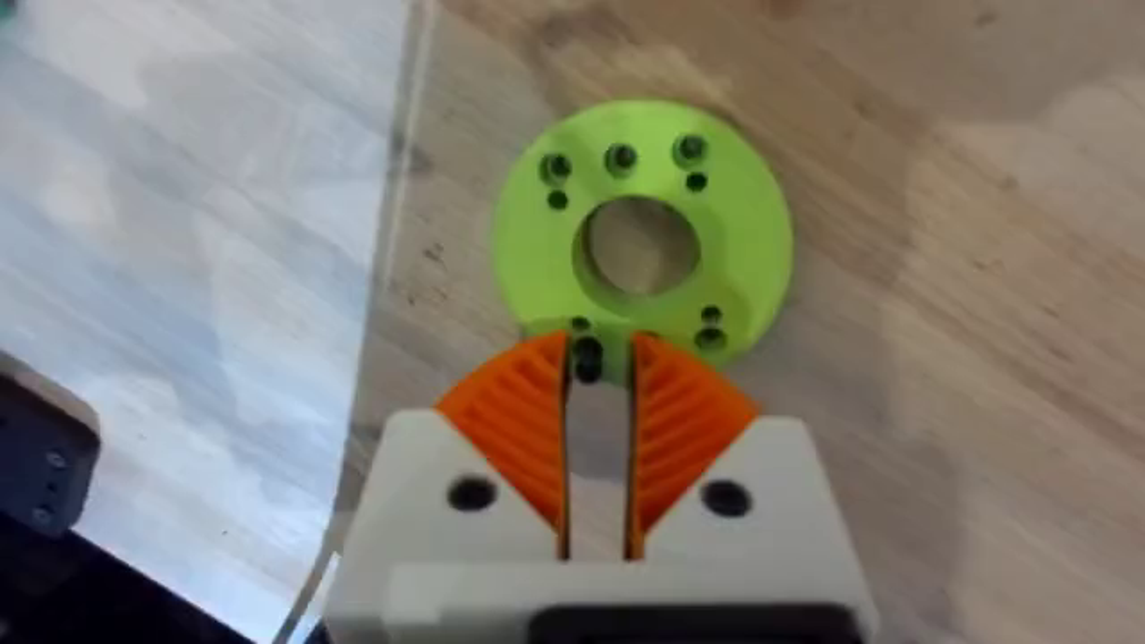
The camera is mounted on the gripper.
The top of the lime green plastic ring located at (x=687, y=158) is 41 mm above the tabletop.
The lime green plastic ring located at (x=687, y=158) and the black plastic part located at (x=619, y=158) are 17 mm apart.
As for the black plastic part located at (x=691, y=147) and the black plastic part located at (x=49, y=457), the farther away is the black plastic part located at (x=49, y=457).
